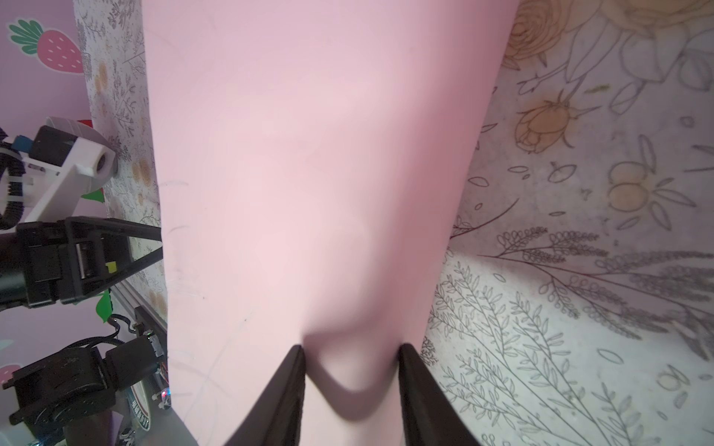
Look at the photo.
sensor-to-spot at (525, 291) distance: 11.7 cm
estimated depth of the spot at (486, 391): 13.4 cm
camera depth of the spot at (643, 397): 10.0 cm
